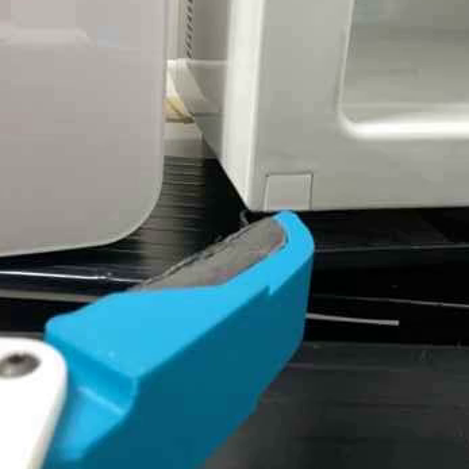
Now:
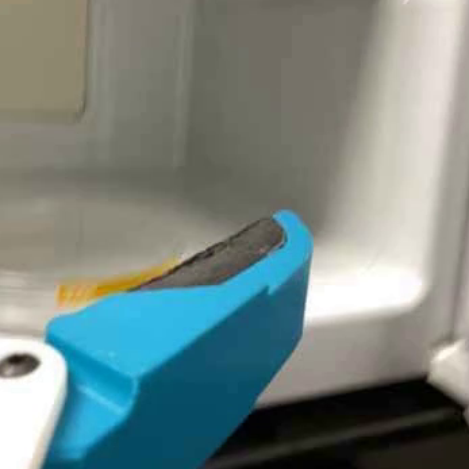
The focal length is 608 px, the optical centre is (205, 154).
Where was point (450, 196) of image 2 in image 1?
out of view
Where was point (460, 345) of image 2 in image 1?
out of view
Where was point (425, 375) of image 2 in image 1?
out of view
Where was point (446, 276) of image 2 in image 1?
out of view
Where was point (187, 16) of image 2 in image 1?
out of view
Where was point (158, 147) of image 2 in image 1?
out of view
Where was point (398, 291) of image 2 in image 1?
out of view
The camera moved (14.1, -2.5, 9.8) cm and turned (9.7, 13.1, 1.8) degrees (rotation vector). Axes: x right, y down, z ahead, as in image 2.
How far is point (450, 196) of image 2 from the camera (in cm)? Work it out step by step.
Same point in image 1: out of view, so can't triangulate
Depth ≈ 24.6 cm
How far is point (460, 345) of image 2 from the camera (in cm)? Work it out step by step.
Same point in image 1: out of view, so can't triangulate
Depth ≈ 25.3 cm
